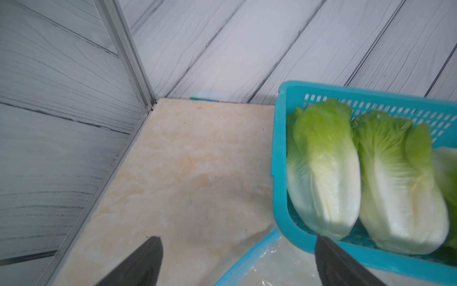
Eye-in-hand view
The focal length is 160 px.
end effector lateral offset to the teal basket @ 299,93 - 11.4 centimetres right
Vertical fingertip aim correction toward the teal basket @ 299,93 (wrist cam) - Up
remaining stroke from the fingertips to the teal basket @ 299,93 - 23.1 centimetres
